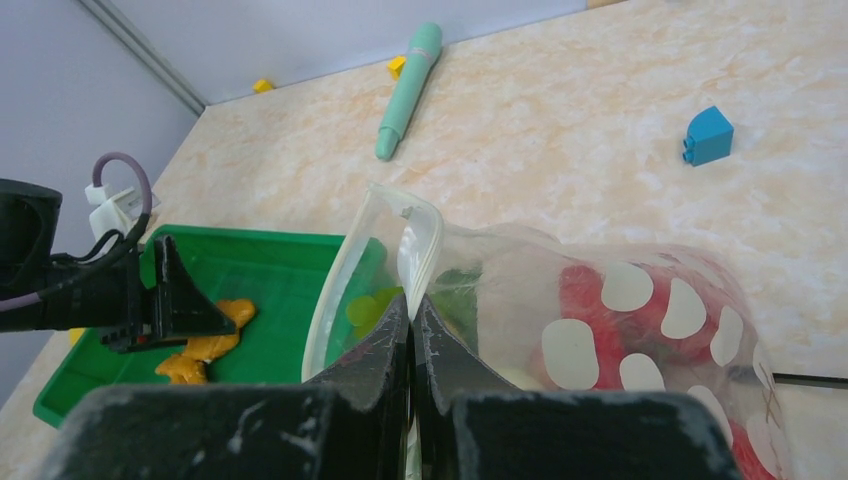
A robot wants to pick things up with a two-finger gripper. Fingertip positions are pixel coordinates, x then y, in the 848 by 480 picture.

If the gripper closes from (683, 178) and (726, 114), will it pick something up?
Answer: Yes

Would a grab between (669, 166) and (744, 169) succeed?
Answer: No

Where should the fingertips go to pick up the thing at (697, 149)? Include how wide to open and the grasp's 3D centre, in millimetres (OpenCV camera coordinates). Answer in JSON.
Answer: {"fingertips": [[672, 146], [746, 145]], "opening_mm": 54, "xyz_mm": [244, -83, 367]}

